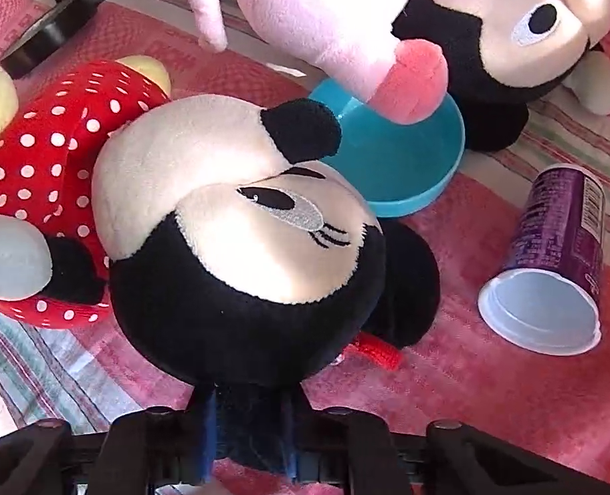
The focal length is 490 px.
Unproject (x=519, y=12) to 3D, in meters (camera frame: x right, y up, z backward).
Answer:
(0.086, 0.092, -0.168)

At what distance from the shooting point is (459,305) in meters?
0.201

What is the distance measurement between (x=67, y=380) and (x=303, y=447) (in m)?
0.162

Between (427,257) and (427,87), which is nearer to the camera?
(427,87)

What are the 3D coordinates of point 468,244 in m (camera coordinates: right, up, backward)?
(0.072, 0.002, -0.211)

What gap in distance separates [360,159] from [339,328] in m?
0.118

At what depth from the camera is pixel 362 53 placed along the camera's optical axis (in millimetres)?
171

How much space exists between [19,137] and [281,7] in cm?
9.8

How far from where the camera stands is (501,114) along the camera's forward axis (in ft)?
0.709

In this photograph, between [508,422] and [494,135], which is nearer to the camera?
[508,422]

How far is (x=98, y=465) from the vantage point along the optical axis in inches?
2.68

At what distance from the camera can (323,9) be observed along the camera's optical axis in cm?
15.7

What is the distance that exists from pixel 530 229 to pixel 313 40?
0.348ft

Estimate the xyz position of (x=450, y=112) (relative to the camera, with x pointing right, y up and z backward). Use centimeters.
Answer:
(6.3, 5.8, -20.2)

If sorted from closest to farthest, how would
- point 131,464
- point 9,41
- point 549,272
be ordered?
point 131,464
point 549,272
point 9,41

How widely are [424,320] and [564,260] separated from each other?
0.062 m

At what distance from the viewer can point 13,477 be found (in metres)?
0.060

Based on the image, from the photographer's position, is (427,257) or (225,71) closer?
(427,257)

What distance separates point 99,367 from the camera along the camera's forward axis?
0.210m

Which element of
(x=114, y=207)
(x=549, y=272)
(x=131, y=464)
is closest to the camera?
(x=131, y=464)

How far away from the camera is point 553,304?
0.166 meters

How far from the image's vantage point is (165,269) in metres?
0.119

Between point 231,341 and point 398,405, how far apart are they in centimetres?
10.4
